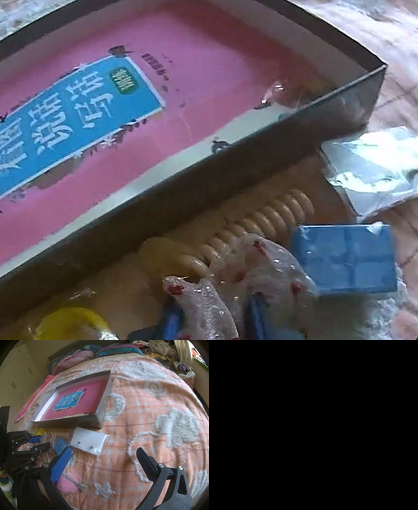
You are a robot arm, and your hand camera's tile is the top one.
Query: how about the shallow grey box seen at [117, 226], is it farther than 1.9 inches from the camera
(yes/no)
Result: yes
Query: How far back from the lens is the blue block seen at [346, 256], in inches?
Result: 4.6
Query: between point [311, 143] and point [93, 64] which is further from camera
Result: point [93, 64]
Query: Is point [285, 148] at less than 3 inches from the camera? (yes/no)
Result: no
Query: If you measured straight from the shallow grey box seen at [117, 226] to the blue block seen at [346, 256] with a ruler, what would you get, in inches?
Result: 3.5
